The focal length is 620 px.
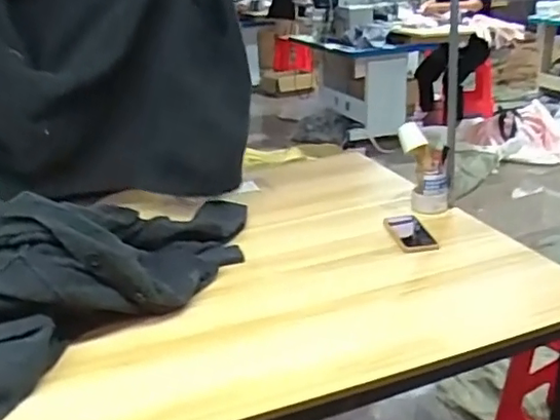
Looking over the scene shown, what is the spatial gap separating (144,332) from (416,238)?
2.054 ft

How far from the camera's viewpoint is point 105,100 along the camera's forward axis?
55.87 inches

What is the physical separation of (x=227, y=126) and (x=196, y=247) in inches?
13.20

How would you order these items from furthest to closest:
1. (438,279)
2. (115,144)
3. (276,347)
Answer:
(115,144), (438,279), (276,347)

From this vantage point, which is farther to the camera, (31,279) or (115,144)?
(115,144)

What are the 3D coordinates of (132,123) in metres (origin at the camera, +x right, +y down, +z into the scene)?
(-0.344, -0.201, 1.438)

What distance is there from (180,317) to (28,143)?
0.62 m

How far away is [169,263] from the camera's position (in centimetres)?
119.6

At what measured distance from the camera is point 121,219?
1.13m

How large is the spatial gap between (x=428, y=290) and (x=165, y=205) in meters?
0.74

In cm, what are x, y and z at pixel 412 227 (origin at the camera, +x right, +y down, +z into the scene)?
(30.2, 4.0, 140.3)

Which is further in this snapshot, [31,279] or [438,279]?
[438,279]

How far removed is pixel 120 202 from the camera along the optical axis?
61.96 inches

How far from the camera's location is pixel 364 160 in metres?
1.85

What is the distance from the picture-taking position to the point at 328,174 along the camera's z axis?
1.77 meters

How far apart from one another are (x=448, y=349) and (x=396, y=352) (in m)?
0.09

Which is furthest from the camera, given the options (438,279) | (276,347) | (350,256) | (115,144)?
(115,144)

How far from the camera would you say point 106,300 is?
1042 mm

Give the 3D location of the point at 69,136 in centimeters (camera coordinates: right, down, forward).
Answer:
(-48.6, -17.1, 142.8)

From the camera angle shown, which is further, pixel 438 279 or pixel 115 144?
pixel 115 144

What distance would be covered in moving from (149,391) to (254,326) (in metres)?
0.26

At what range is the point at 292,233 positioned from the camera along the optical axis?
1.41 meters

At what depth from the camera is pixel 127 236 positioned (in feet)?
4.00
